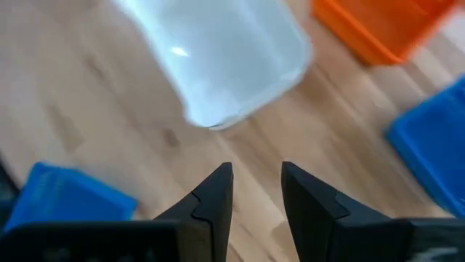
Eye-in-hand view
Report the depth value at the blue basket at column 425, row 135. Reply in plain English.
Roughly 324 mm.
Q: lateral offset of the blue basket at column 425, row 135 from the end effector's fingertips. Reply in plain English.
Looks like 252 mm right.
What's the approach distance from the fingertips to the orange basket at column 383, row 28? Reply in plain English.
Around 277 mm forward.
The orange basket at column 383, row 28, left or right of the fingertips, and how much? Reply in plain English.
It comes to 203 mm right.
Do the fingers need to come up or go down in the wrist cam's view to aim at the orange basket at column 383, row 28? Reply in plain English.
Camera frame says up.
